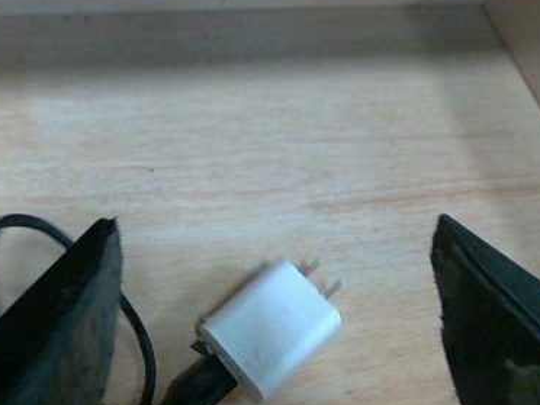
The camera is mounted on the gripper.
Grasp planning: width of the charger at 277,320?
Best guess: 5.3 centimeters.
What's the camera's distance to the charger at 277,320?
About 24.3 centimeters.
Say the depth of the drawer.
31.8 centimeters or so.
